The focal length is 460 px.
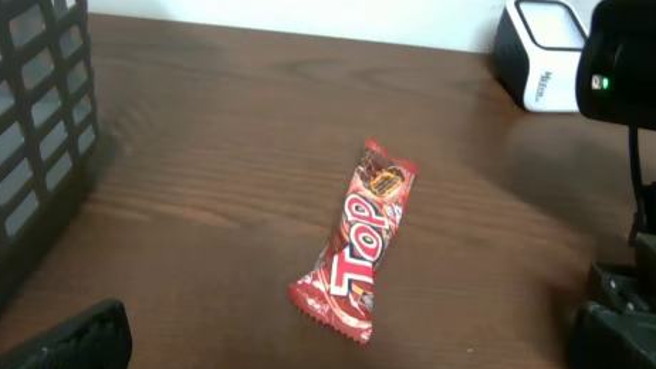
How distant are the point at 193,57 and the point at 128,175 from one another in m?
0.207

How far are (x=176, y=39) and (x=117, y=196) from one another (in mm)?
281

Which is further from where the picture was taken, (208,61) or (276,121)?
(208,61)

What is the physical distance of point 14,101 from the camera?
0.745 ft

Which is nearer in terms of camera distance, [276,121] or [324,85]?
[276,121]

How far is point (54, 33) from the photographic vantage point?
248mm

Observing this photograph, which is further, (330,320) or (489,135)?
(489,135)

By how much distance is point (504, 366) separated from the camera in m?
0.261

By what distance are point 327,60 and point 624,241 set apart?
355 mm

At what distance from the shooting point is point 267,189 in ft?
1.178

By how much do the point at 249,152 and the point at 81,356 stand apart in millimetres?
312

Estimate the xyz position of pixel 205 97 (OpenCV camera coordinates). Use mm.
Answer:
(-120, -86, 454)

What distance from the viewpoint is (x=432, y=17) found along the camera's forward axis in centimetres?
57.4

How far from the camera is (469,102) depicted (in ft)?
1.622

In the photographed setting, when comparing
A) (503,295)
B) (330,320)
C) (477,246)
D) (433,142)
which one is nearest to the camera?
(330,320)

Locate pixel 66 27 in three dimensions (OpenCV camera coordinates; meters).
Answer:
(-0.147, -0.088, 0.258)

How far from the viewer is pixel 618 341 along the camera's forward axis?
0.254 feet

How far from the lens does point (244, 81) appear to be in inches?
19.16

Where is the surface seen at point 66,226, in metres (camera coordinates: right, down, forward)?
(-0.175, 0.028, 0.314)

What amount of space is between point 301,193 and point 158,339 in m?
0.147

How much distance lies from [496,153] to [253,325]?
10.83 inches

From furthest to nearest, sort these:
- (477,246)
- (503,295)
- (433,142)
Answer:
(433,142)
(477,246)
(503,295)

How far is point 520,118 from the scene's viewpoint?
477 mm
